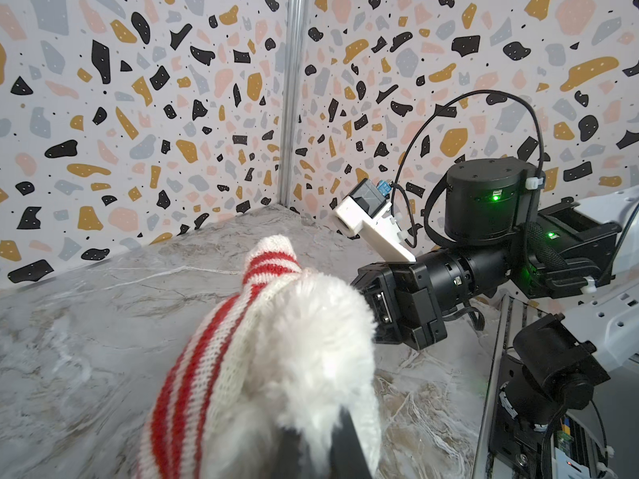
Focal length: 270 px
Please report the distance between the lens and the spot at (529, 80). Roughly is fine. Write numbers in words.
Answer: Fifty-eight centimetres
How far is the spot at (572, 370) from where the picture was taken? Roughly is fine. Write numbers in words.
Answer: Thirty-three centimetres
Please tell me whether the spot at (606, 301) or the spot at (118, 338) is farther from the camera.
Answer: The spot at (118, 338)
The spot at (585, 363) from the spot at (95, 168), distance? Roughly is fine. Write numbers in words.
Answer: Eighty-three centimetres
